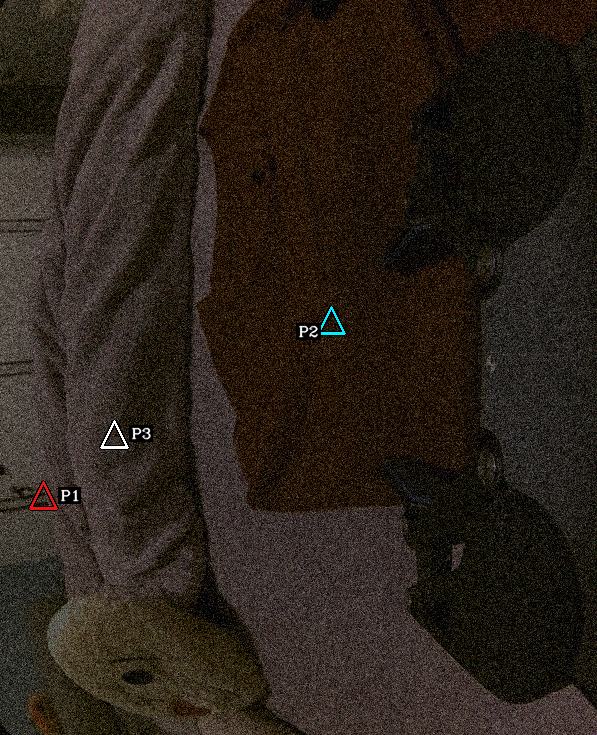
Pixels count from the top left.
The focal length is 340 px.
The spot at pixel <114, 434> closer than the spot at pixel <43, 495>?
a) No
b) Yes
b) Yes

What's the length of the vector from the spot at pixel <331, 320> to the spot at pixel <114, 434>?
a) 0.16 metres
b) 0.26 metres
b) 0.26 metres

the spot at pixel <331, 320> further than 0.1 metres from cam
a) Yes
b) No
a) Yes

